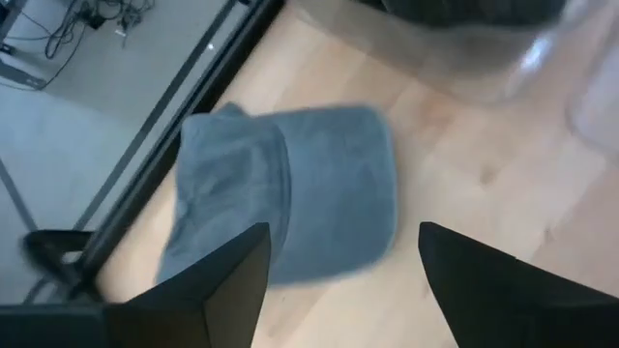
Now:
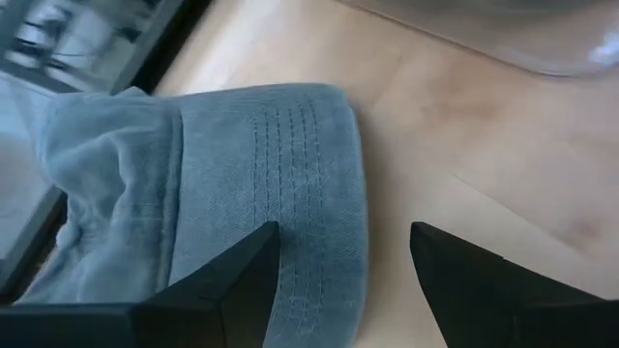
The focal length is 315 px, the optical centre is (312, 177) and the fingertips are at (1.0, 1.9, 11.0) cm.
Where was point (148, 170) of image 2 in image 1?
[271, 161]
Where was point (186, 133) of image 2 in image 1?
[286, 139]
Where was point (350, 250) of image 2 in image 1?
[388, 195]
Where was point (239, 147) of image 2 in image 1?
[322, 145]
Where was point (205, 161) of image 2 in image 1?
[303, 154]
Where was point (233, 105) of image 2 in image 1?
[313, 122]
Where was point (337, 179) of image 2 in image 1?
[379, 159]
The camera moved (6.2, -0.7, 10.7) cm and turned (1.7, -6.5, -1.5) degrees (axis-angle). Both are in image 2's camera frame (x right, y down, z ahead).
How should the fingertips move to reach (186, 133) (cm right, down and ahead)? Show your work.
Match in image 1: (286, 139)
Lens distortion: small
With the camera's turn undone = (286, 139) rotated by (-1.7, 6.5, 1.5) degrees = (323, 148)
Disparity in x = 323 - 186 = 137 px
Pixels from centre = 323 - 312 = 11 px
Depth = (focal length × move right - pixels from centre × move ahead) / disparity = (315 × 6.2 - 11 × 10.7) / 137 = (1953 - 117.7) / 137 = 1835.3 / 137 = 13.4 cm
Right of the camera = (x - centre x) × depth / focal length = (186 - 312) × 13.4 / 315 = -5.4 cm
Down from the camera = (y - centre y) × depth / focal length = (133 - 177) × 13.4 / 315 = -1.9 cm
Offset = (right, down, depth) - fingertips = (-5.4, -1.9, 13.4) - (1.0, 1.9, 11.0) = (-6.4, -3.8, 2.4) cm
If I closed now, would that point be between the fingertips? no
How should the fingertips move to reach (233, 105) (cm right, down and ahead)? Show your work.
Match in image 1: (313, 122)
Lens distortion: small
With the camera's turn undone = (313, 122) rotated by (-1.7, 6.5, 1.5) degrees = (350, 132)
Disparity in x = 350 - 233 = 117 px
Pixels from centre = 350 - 312 = 38 px
Depth = (focal length × move right - pixels from centre × move ahead) / disparity = (315 × 6.2 - 38 × 10.7) / 117 = (1953 - 406.6) / 117 = 1546.4 / 117 = 13.2 cm
Right of the camera = (x - centre x) × depth / focal length = (233 - 312) × 13.2 / 315 = -3.3 cm
Down from the camera = (y - centre y) × depth / focal length = (105 - 177) × 13.2 / 315 = -3.0 cm
Offset = (right, down, depth) - fingertips = (-3.3, -3.0, 13.2) - (1.0, 1.9, 11.0) = (-4.3, -4.9, 2.2) cm
If I closed now, would that point be between the fingertips? no
